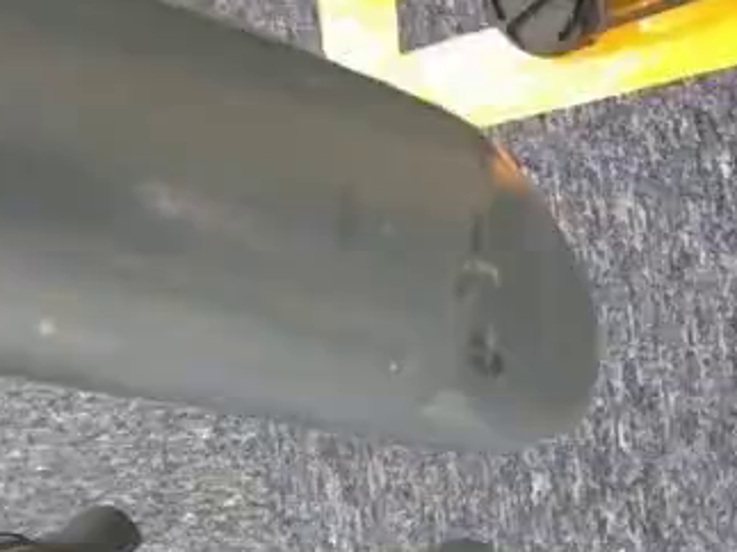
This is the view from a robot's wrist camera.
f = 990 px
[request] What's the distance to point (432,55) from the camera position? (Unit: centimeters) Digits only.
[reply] 64.8
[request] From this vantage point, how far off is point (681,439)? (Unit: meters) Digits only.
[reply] 0.570
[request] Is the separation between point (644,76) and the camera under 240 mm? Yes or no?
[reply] no
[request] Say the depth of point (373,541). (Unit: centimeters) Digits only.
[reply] 67.8
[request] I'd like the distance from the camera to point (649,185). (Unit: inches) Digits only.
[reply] 22.8
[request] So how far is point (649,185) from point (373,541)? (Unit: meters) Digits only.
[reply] 0.296
